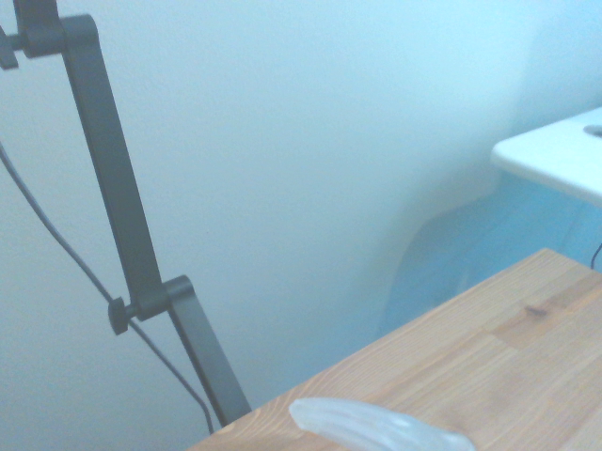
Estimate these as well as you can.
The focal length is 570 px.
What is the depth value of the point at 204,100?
Approximately 68.3 centimeters.
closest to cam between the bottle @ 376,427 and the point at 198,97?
The bottle @ 376,427.
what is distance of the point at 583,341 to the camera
Approximately 53.5 centimeters.
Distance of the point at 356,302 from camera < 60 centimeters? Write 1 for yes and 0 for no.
0
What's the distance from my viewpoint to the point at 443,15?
Approximately 87.5 centimeters.
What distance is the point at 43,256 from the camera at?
Approximately 65.8 centimeters.
